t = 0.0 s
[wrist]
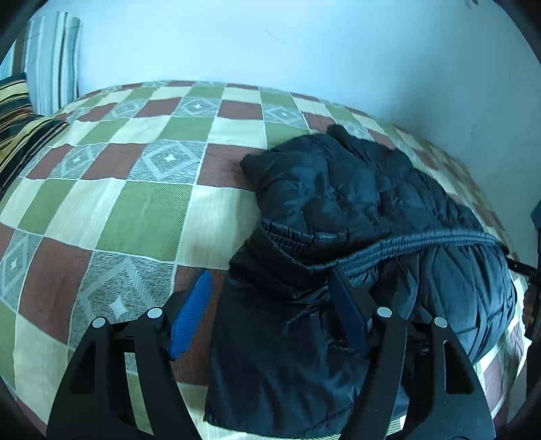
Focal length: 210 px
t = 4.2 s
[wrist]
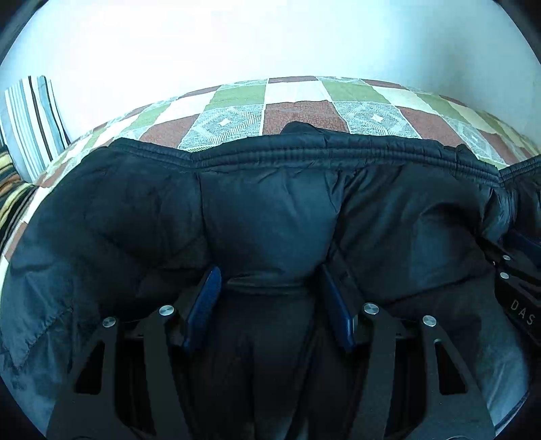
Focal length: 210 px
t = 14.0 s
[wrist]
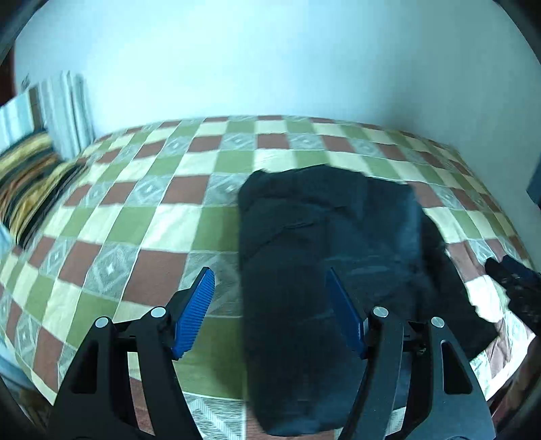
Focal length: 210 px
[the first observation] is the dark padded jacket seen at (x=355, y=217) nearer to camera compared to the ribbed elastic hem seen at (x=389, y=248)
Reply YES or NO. NO
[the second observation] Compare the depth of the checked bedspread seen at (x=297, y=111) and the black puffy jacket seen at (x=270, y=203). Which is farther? the checked bedspread
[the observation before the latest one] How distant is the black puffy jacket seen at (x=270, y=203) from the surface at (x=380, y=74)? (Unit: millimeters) 479 millimeters
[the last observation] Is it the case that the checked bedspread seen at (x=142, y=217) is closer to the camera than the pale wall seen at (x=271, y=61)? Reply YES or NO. YES
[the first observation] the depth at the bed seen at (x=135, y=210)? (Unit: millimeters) 205 millimeters
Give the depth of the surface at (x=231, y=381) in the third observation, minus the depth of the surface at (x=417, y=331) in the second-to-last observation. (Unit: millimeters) 127 millimeters
